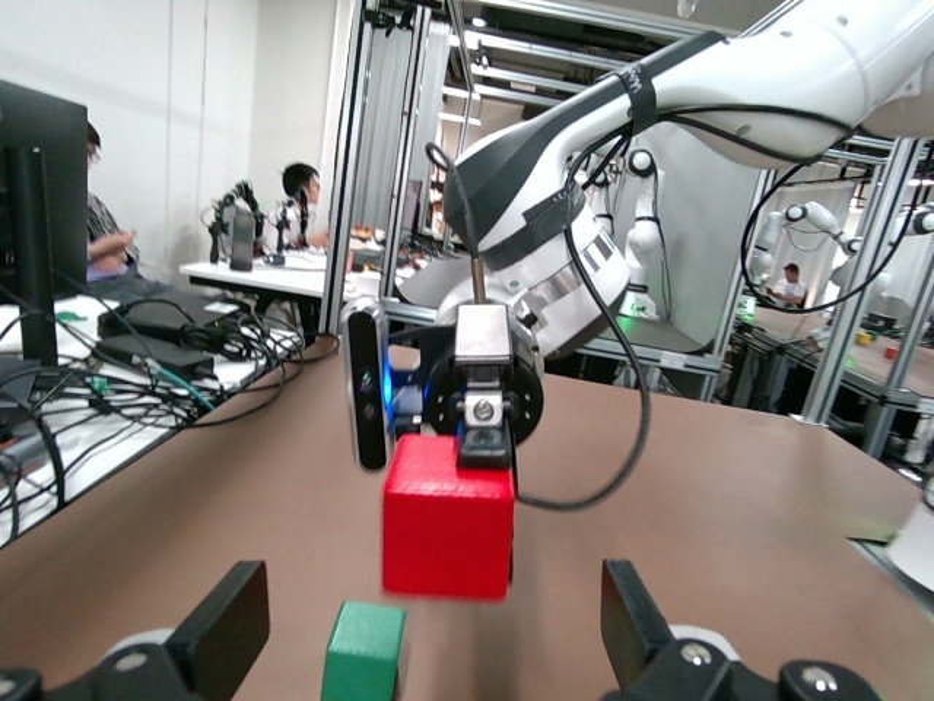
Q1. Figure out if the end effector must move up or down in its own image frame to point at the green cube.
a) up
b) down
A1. b) down

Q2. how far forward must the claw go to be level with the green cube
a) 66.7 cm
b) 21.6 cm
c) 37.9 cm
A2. b) 21.6 cm

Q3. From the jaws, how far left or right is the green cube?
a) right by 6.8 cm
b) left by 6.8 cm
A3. b) left by 6.8 cm

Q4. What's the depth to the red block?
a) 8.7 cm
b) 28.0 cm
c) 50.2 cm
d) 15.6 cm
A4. b) 28.0 cm

